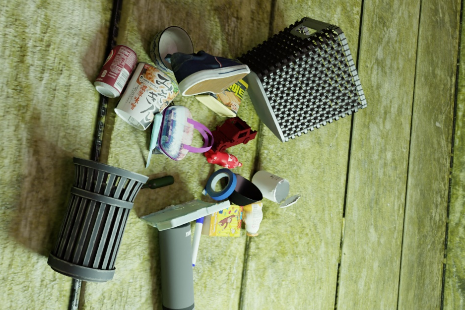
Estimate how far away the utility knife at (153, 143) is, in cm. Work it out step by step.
Opposite edges: (158, 113), (148, 166)
Physical span across the view: about 12.9 cm
Span in the image = sqrt((158 - 148)^2 + (166 - 113)^2) = 54 px
Focal length: about 460 px
Distance = focal length * physical span / span in the image = 460 * 12.9 / 54 = 109.9 cm
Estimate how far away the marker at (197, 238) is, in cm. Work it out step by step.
Opposite edges: (202, 217), (192, 266)
Physical span across the view: about 13.5 cm
Span in the image = sqrt((202 - 192)^2 + (266 - 217)^2) = 50 px
Distance = focal length * physical span / span in the image = 460 * 13.5 / 50 = 124.2 cm
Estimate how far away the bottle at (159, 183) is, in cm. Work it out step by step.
Opposite edges: (141, 187), (174, 179)
Physical span across the view: about 8.6 cm
Span in the image = sqrt((174 - 141)^2 + (187 - 179)^2) = 34 px
Distance = focal length * physical span / span in the image = 460 * 8.6 / 34 = 116.4 cm
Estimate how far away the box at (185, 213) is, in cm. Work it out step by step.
Opposite edges: (150, 225), (227, 199)
Physical span across the view: about 20.3 cm
Span in the image = sqrt((227 - 150)^2 + (225 - 199)^2) = 81 px
Distance = focal length * physical span / span in the image = 460 * 20.3 / 81 = 115.3 cm
